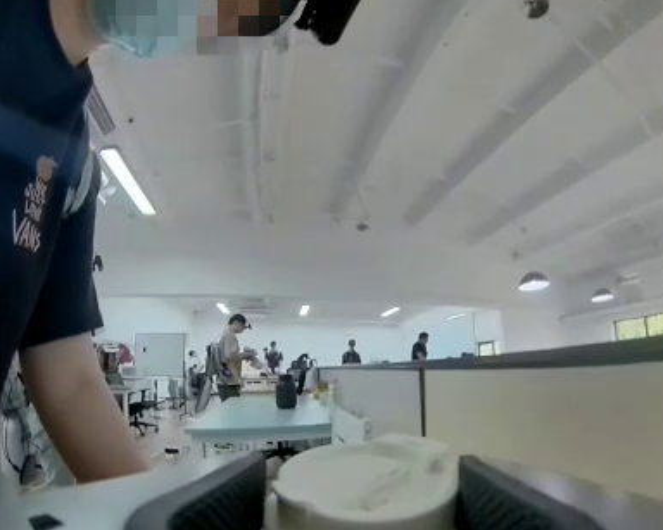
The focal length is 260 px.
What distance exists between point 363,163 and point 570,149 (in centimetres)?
278.9

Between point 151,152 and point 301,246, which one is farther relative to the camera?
point 301,246

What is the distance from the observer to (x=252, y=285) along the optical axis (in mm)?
4235

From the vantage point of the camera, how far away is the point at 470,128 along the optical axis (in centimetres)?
286.9

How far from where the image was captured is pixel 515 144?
2862 millimetres

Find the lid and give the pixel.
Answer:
(361, 510)

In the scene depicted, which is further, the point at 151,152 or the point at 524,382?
the point at 151,152

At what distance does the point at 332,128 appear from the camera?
3.031 m

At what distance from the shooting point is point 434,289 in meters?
4.658

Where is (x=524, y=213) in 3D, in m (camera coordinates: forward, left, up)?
(3.709, -3.121, 1.010)

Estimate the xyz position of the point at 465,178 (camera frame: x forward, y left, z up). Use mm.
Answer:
(3415, -1830, 1287)

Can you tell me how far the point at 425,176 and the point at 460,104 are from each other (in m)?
1.259

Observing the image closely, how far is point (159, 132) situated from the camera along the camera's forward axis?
2702 millimetres

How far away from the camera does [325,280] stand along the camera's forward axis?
4.430 m

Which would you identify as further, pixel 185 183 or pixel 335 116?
pixel 185 183

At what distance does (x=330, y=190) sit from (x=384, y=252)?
148.1cm

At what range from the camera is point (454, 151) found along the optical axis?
323.3 centimetres

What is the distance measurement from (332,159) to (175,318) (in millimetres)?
4415
